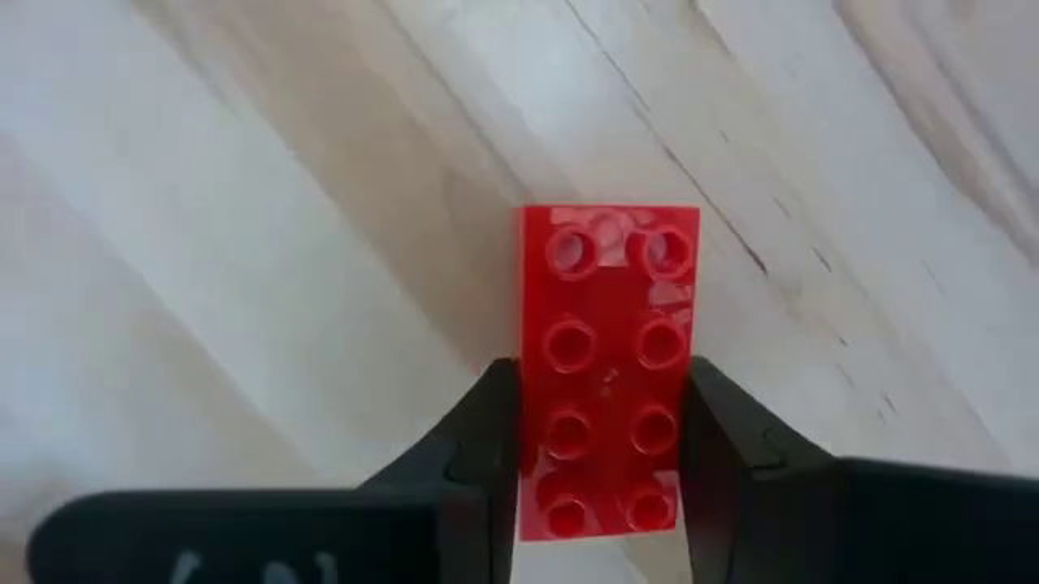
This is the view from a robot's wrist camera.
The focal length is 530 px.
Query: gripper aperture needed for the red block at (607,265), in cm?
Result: 2.8 cm or so.
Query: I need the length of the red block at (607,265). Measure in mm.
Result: around 57 mm
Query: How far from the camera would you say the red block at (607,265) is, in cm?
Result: 8.9 cm.
